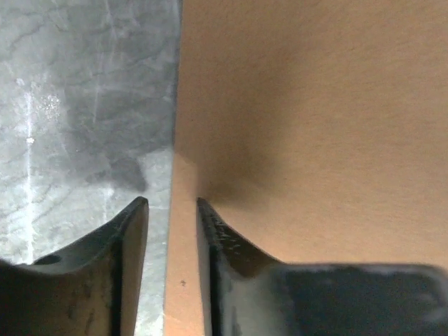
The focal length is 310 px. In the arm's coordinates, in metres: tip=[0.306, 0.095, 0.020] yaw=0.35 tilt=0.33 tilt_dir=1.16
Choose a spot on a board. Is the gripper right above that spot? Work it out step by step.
Board: pixel (344, 136)
Where the gripper would land: (166, 186)
Offset right in the image ≈ 0.073 m
Offset up in the image ≈ 0.036 m
Image right, in the arm's axes = (cos(yaw), sin(yaw)) = (cos(0.35), sin(0.35)) = (0.939, 0.343)
Image up, in the arm's axes = (-sin(yaw), cos(yaw)) = (-0.343, 0.939)
Move = offset right × image right + offset up × image up = 0.073 × (0.939, 0.343) + 0.036 × (-0.343, 0.939) = (0.056, 0.059) m
New position = tip + move = (0.306, 0.095) + (0.056, 0.059) = (0.362, 0.154) m
Length of the move = √(0.056² + 0.059²) = 0.081 m
Lined up (within 0.02 m)? 0.081 ≥ 0.02, so no
